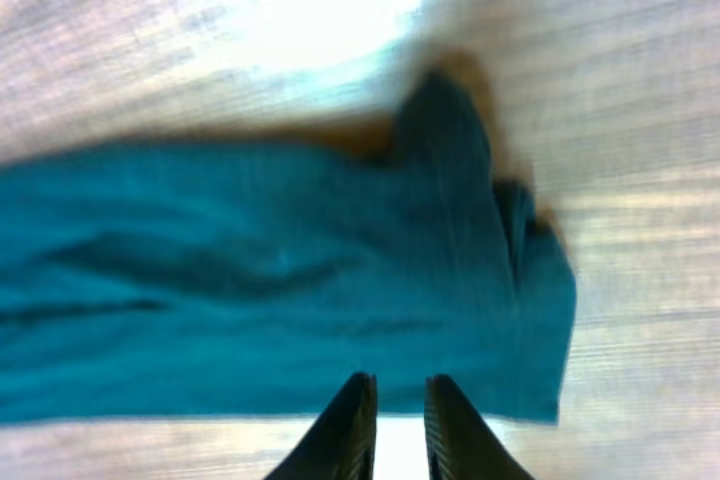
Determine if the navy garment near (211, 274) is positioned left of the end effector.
yes
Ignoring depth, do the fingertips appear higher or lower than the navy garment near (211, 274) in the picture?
lower
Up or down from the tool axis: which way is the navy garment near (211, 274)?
down
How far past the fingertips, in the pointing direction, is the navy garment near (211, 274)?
4.5 in
